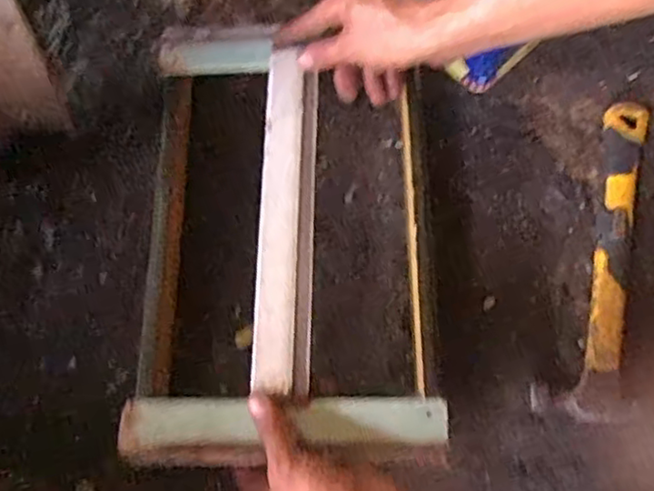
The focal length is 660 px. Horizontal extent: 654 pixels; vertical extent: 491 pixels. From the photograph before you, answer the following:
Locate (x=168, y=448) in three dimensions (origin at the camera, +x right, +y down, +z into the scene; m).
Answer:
(-0.113, 0.145, 0.471)

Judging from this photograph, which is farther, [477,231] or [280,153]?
[477,231]

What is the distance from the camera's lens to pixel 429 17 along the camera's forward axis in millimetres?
473

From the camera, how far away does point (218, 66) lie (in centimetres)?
59.4

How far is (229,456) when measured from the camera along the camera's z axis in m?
0.470

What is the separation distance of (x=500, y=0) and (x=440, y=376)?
29.2cm

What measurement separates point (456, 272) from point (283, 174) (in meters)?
0.179

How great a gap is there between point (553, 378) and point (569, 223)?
0.470ft

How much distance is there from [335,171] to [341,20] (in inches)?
5.58

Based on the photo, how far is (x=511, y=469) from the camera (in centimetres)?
51.3

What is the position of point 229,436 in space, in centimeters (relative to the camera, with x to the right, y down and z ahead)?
(-7.0, 13.8, 47.5)

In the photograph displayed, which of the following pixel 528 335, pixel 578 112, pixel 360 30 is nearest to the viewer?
pixel 360 30

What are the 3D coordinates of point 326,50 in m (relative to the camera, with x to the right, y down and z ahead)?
(0.000, -0.160, 0.544)

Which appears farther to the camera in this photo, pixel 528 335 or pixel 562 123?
pixel 562 123

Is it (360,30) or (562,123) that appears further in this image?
(562,123)

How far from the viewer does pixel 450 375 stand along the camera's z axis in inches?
21.42

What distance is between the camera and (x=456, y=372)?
544 mm

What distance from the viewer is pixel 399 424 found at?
0.470m

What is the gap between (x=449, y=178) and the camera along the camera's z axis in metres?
0.616

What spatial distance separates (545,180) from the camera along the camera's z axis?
60.0 centimetres

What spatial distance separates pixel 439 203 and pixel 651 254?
186mm

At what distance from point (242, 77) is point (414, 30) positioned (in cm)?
18.4

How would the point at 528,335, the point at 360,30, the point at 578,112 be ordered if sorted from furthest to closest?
1. the point at 578,112
2. the point at 528,335
3. the point at 360,30
